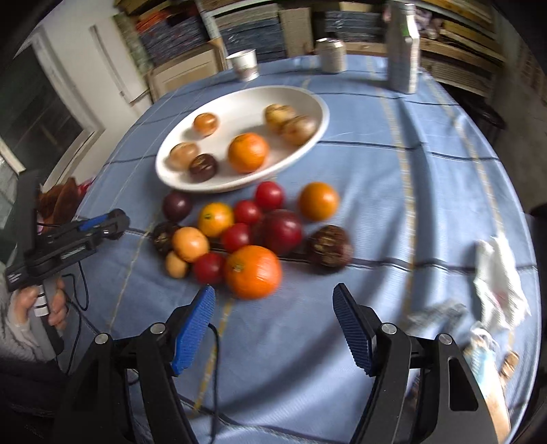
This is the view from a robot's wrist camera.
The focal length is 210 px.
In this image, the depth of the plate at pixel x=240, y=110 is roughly 33 cm.
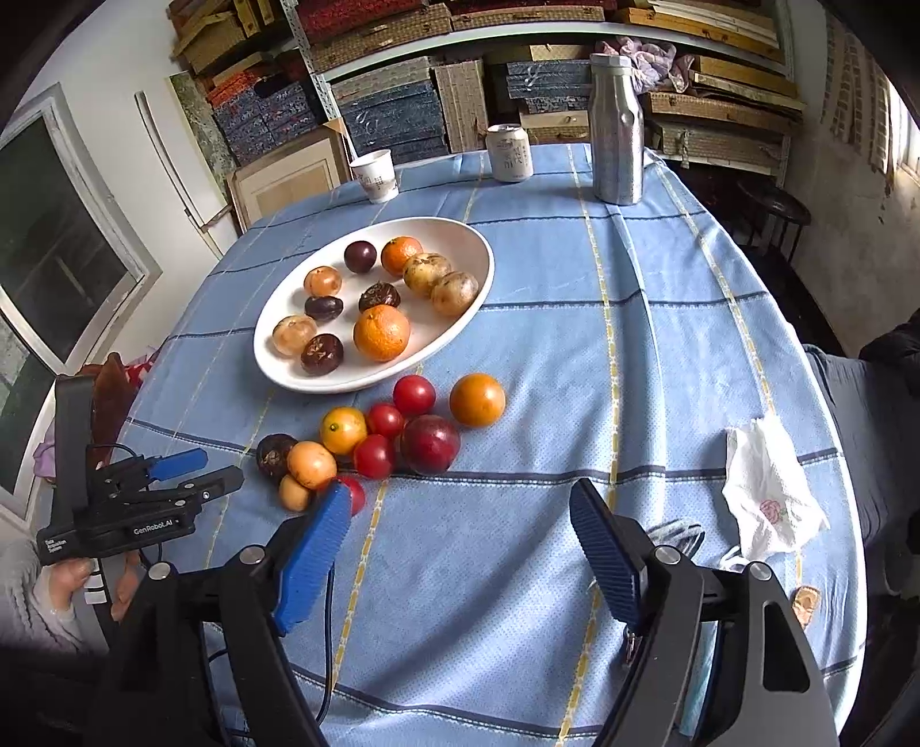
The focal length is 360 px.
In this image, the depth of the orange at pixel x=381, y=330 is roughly 27 cm.
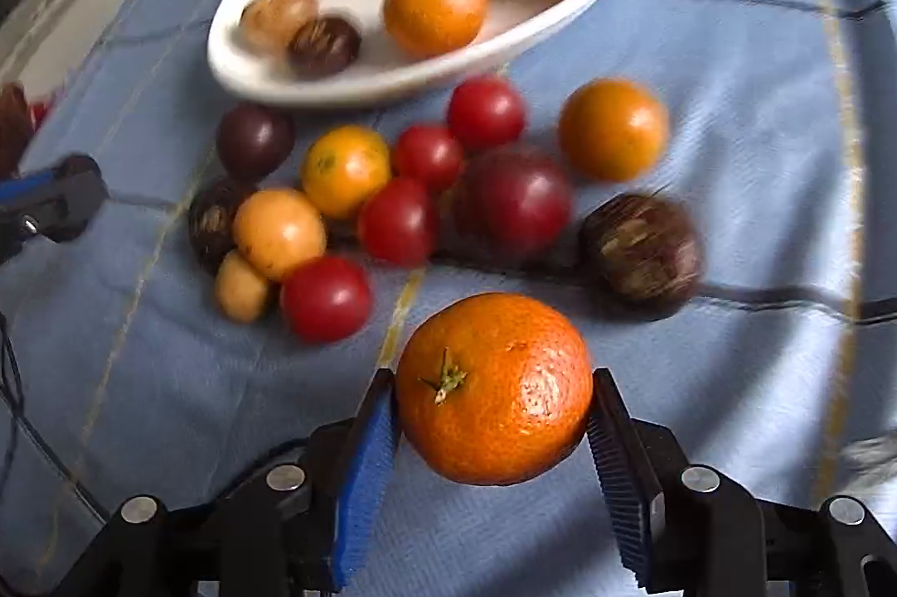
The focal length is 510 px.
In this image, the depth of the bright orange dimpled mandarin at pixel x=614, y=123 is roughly 16 cm.
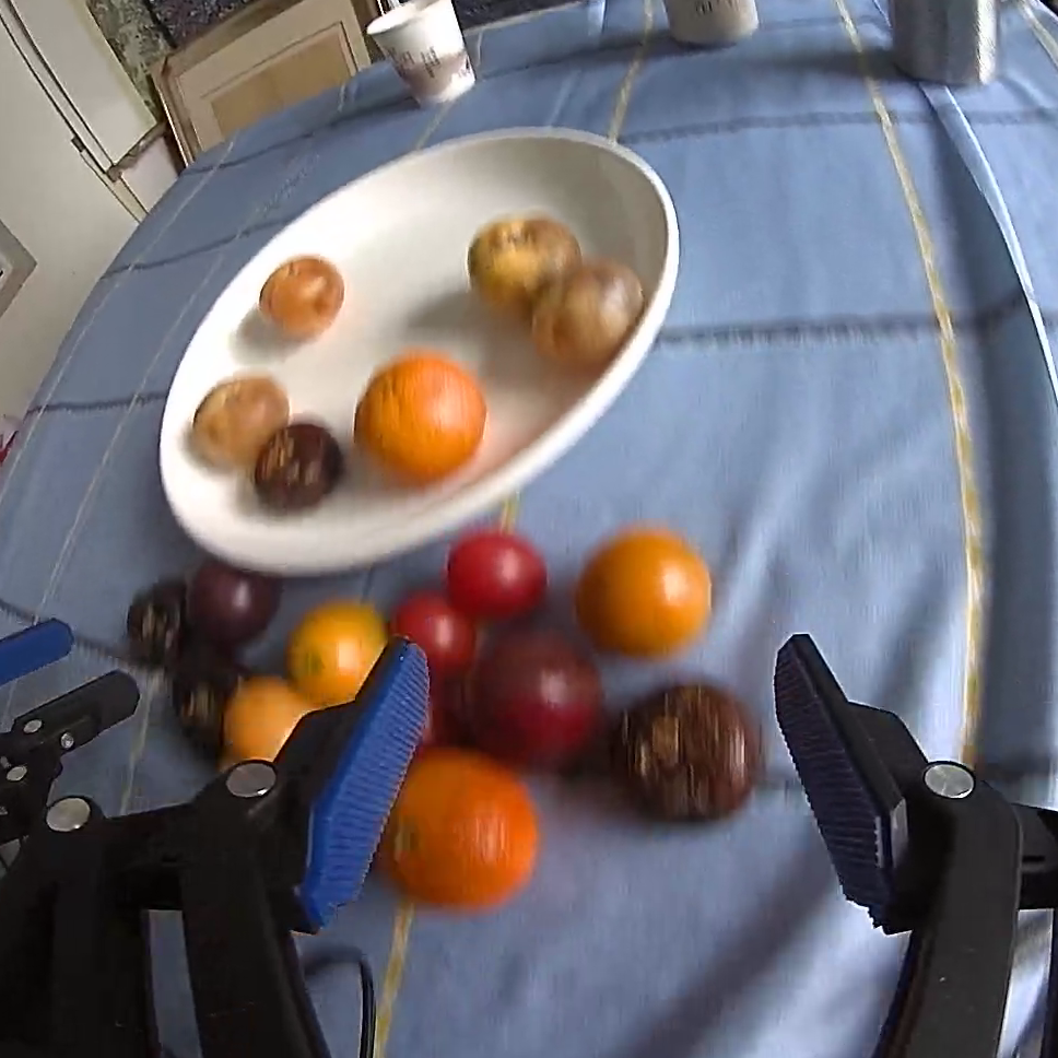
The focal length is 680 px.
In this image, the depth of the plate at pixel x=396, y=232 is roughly 34 cm.
